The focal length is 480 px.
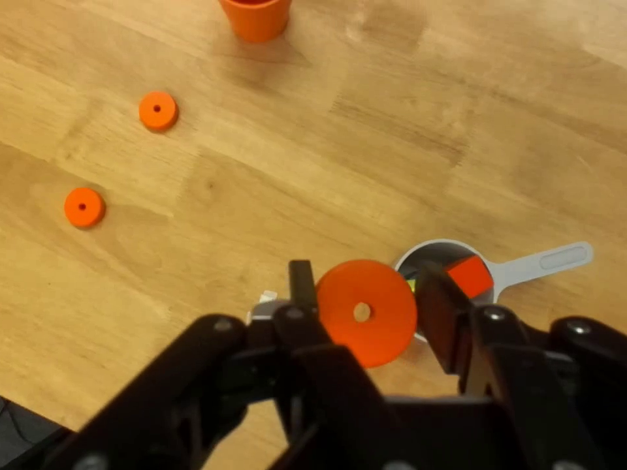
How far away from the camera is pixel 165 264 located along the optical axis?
1.468ft

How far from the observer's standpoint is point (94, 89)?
1.487ft

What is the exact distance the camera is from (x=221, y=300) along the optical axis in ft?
1.470

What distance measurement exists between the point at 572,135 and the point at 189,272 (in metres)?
0.385

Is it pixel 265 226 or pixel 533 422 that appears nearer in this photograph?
pixel 533 422

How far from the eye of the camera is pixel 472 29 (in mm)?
476

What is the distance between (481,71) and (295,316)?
16.74 inches

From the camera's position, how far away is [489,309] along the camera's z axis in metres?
0.133

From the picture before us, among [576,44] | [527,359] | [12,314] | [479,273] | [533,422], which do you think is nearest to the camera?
[533,422]

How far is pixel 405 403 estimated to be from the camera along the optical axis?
0.320ft

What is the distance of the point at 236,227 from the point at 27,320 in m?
0.218

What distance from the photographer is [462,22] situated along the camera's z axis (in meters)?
0.476

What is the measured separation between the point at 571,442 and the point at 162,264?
0.413 m

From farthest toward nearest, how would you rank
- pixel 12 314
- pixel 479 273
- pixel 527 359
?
pixel 12 314
pixel 479 273
pixel 527 359

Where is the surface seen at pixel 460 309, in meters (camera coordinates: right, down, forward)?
(0.040, 0.021, 0.136)

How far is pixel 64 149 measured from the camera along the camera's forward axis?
44.9 centimetres

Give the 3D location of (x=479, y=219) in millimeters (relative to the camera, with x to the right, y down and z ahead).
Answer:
(156, -15, 465)

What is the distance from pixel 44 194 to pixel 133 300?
13.5 cm

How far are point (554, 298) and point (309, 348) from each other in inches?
16.73

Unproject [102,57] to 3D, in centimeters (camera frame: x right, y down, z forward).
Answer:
(-20.6, -17.3, 45.5)

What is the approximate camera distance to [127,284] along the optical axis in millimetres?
444

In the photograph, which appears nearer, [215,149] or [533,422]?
[533,422]

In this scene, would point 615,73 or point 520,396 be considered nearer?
point 520,396
